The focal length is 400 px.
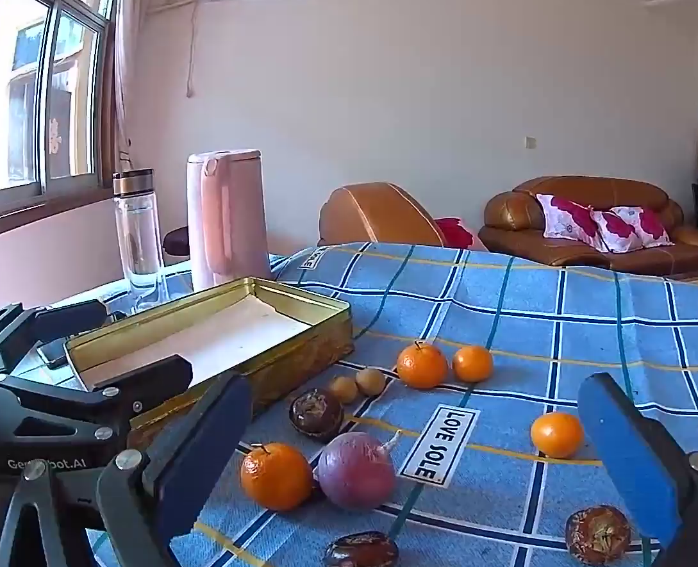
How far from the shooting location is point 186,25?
6.946 ft

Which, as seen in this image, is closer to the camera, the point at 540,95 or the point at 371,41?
the point at 371,41

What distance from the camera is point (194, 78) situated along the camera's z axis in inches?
89.11

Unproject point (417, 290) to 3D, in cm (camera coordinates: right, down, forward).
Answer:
(9.3, 1.0, 53.0)

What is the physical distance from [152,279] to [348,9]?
2547 millimetres

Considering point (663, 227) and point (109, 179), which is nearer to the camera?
point (109, 179)

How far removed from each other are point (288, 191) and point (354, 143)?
0.55m

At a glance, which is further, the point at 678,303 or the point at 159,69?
the point at 159,69

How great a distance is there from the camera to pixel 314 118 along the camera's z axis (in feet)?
8.12

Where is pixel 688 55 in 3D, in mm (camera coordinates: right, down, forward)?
(3622, -2528, 2545)

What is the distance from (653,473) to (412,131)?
2.78 metres

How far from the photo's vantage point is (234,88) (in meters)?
2.33

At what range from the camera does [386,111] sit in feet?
8.25

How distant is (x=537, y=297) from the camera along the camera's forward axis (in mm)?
456

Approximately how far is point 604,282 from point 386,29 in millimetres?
2578

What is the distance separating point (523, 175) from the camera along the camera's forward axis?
108.76 inches

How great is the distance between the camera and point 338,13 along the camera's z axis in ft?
7.35
